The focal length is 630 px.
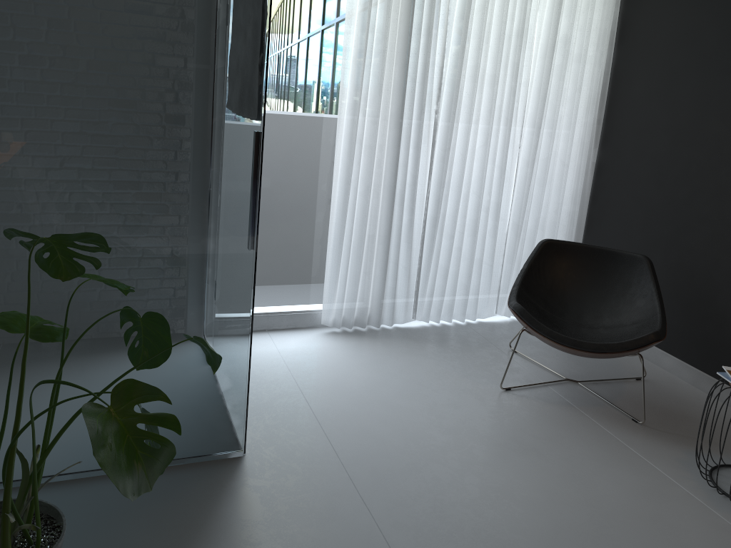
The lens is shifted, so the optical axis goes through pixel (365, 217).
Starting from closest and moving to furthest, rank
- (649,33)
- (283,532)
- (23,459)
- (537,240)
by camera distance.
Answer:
(23,459)
(283,532)
(649,33)
(537,240)

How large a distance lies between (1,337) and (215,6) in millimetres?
1291

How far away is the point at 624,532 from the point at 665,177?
2.15 metres

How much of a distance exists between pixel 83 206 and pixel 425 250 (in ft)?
7.44

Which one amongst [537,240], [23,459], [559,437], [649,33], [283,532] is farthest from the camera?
[537,240]

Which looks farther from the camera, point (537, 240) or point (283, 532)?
point (537, 240)

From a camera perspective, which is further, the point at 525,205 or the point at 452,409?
the point at 525,205

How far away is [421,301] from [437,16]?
1713 mm

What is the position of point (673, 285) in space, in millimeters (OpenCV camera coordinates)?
(1775, 388, 3633)

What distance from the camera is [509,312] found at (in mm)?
4232

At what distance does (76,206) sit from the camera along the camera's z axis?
6.74ft

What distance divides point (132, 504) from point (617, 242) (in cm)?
316

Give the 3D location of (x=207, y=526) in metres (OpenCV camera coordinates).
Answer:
(-0.52, 1.02, 2.09)

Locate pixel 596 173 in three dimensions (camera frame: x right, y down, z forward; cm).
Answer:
(154, -30, 422)

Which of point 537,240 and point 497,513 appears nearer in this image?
point 497,513

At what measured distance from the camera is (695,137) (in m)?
3.50

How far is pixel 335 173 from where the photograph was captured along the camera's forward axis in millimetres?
3553

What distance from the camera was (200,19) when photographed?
206cm

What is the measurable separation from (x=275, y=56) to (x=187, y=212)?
1.50m

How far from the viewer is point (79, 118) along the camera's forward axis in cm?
200

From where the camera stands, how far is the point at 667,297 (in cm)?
367

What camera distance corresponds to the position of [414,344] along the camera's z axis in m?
3.71

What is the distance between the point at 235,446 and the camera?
2466 mm
